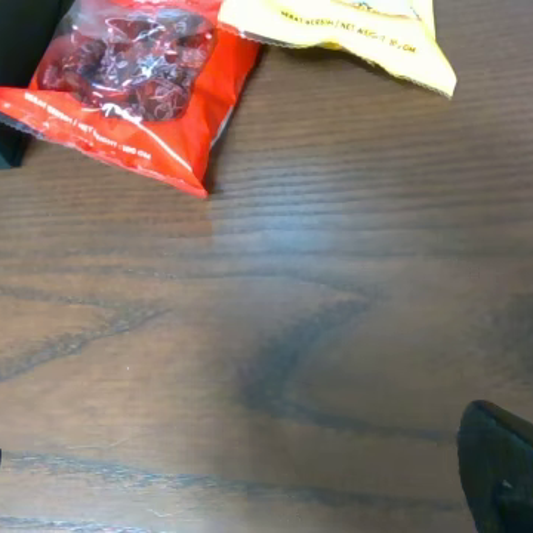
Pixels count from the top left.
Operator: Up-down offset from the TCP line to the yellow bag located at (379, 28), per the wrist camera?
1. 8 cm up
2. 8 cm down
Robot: 1.
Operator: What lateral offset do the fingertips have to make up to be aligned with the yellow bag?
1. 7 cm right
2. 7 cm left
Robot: 1.
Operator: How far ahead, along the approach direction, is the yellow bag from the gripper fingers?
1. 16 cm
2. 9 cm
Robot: 1.
